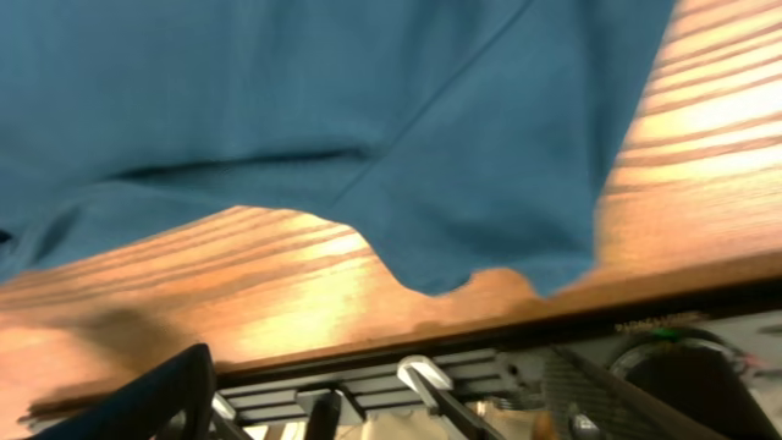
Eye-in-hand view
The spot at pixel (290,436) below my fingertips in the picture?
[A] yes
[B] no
[A] yes
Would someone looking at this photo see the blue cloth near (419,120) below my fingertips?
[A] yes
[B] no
[B] no
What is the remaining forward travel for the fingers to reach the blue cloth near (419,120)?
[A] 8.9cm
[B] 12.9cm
[B] 12.9cm
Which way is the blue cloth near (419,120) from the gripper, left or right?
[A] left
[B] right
[B] right
